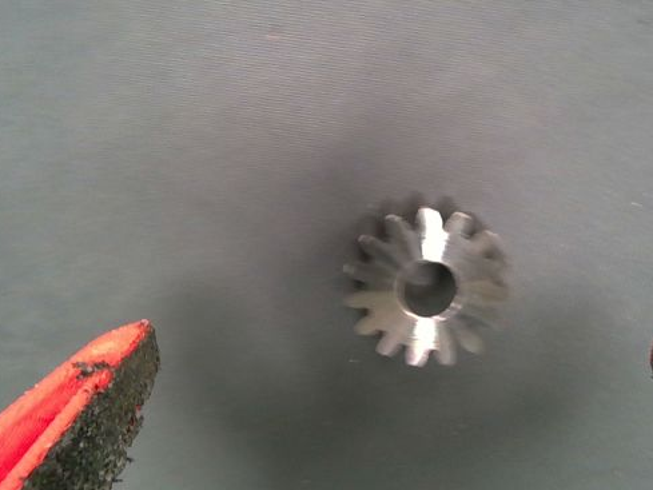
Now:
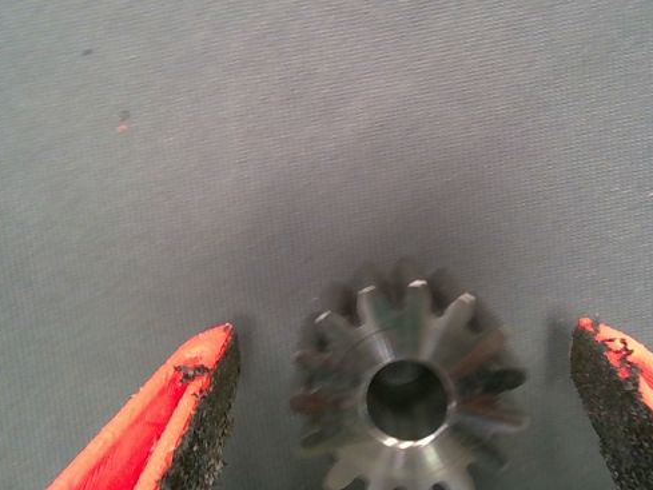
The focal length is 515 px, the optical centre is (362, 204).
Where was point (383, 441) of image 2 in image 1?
[405, 311]
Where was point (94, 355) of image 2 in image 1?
[197, 200]
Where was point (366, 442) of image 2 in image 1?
[392, 308]
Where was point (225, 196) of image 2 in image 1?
[330, 112]
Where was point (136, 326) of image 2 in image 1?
[236, 187]
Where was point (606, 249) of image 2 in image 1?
[589, 233]
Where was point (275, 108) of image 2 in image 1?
[388, 58]
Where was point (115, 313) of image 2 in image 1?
[223, 173]
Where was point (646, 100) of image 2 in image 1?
out of view
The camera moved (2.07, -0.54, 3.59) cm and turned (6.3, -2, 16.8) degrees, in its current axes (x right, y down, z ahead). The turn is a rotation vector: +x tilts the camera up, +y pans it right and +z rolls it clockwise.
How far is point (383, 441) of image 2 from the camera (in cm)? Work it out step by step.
In image 1: (405, 311)
Lens distortion: small
Corrected for the turn = (405, 311) rotated by (-6.3, 2, -16.8) degrees = (463, 351)
Parallax in y = 351 - 441 = -90 px
Pixels from centre = 351 - 204 = 147 px
Depth = (focal length · move down - pixels from centre · move ahead) / parallax = (515 · (-0.54) - 147 · 3.59) / (-90) = (-278.1 - 527.73) / (-90) = -805.83 / (-90) = 9.0 cm
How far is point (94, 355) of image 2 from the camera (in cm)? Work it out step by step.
In image 1: (197, 200)
Lens distortion: small
Corrected for the turn = (197, 200) rotated by (-6.3, 2, -16.8) degrees = (229, 301)
Parallax in x = 229 - 94 = 135 px
Pixels from centre = 229 - 362 = -133 px
Depth = (focal length · move right - pixels from centre · move ahead) / parallax = (515 · 2.07 - (-133) · 3.59) / 135 = (1066.05 - (-477.47)) / 135 = 1543.52 / 135 = 11.4 cm
